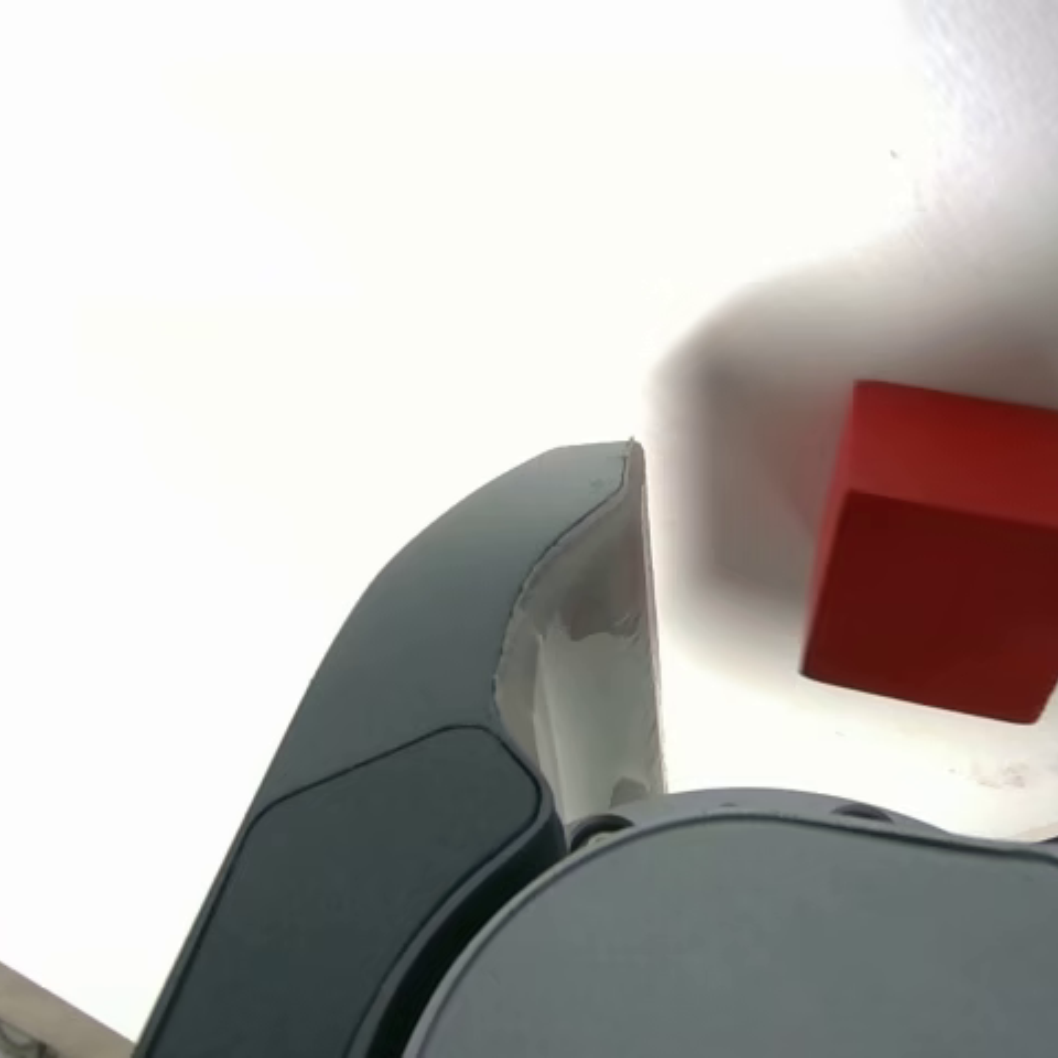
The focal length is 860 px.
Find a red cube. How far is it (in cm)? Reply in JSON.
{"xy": [973, 527], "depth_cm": 12.5}
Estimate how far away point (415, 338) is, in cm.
17.3
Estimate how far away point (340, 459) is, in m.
0.197
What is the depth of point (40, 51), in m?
0.157
